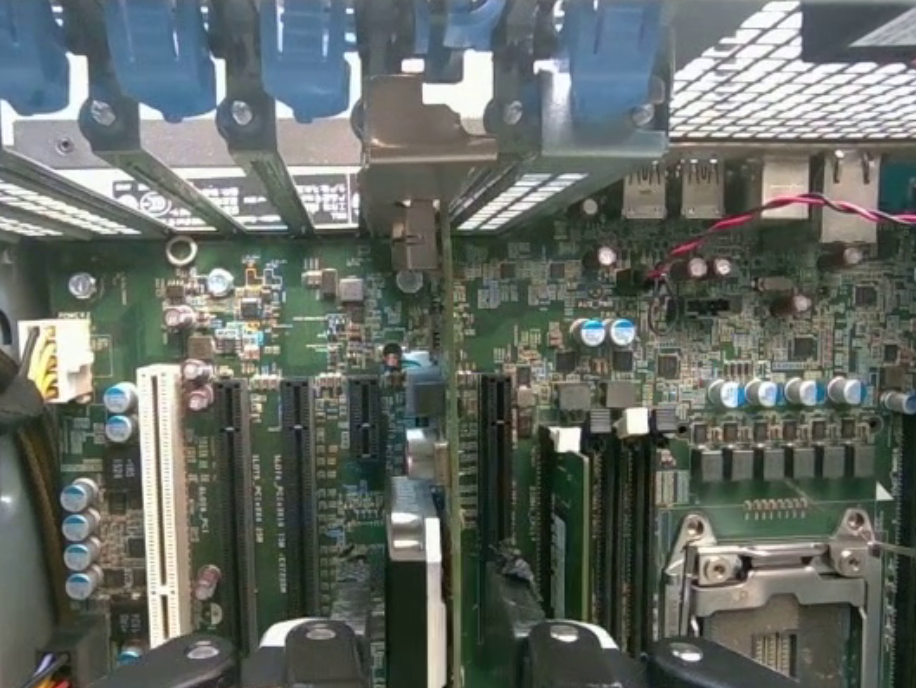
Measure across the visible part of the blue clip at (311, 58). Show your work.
True size ≈ 1.1 cm
Edges: (262, 58), (345, 58)
Apparent size = 345 − 262 = 83 px
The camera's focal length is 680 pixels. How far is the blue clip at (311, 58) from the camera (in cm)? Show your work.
Distance = focal length × true size ÷ apparent size = 680 × 1.1 ÷ 83 = 9.0 cm
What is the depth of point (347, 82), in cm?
9.6
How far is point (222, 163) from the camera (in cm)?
20.9
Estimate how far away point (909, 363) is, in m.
0.224
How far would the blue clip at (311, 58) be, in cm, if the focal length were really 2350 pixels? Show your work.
Distance = focal length × true size ÷ apparent size = 2350 × 1.1 ÷ 83 = 31.1 cm
